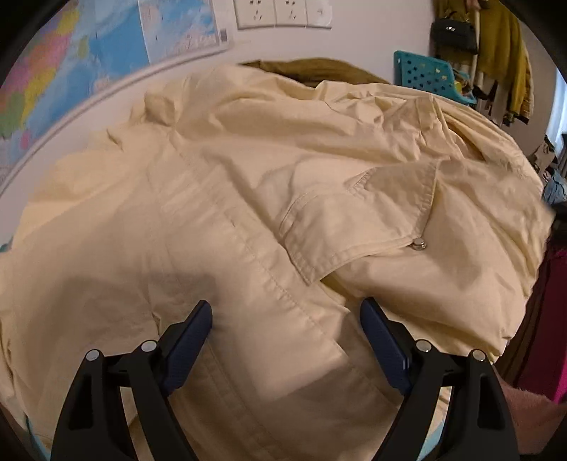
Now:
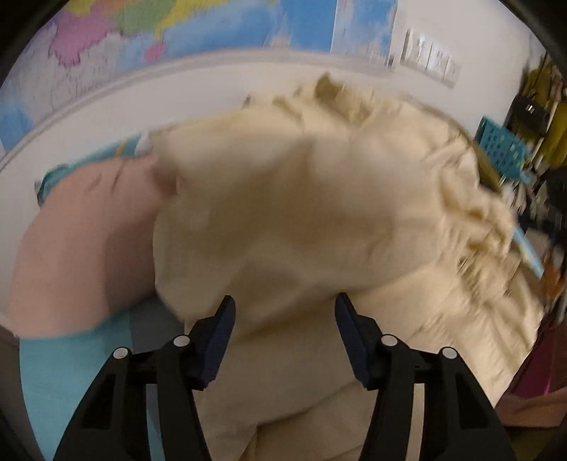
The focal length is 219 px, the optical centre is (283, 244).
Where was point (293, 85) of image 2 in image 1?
[127, 109]
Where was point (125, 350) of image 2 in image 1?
on the gripper
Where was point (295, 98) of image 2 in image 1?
[129, 121]
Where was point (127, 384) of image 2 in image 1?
on the gripper
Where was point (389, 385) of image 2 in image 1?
on the gripper
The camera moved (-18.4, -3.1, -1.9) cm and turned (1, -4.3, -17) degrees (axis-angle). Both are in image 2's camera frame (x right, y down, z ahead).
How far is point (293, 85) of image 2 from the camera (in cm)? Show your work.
Match in image 1: (127, 109)
Lens distortion: too large to triangulate
Estimated depth ≈ 29.2 cm
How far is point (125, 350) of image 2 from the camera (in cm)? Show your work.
Match in image 1: it moves with the camera, so can't triangulate
Estimated depth ≈ 6.1 cm
